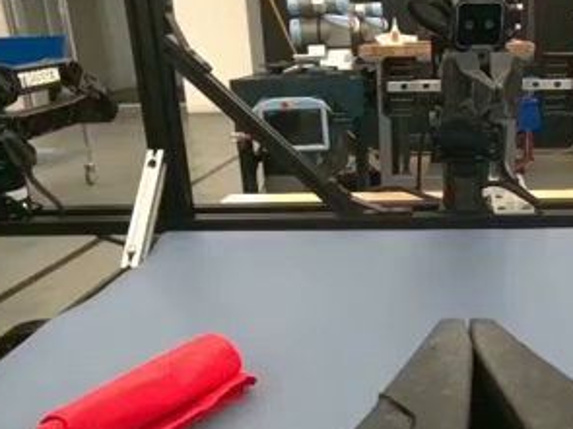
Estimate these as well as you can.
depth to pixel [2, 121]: 80.1 centimeters.
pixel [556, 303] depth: 50.6 centimeters.
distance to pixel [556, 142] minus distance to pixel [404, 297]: 276.4 centimeters.
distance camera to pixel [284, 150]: 75.0 centimeters.
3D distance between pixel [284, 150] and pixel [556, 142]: 299.5 centimeters.
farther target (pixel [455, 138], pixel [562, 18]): Pixel [562, 18].
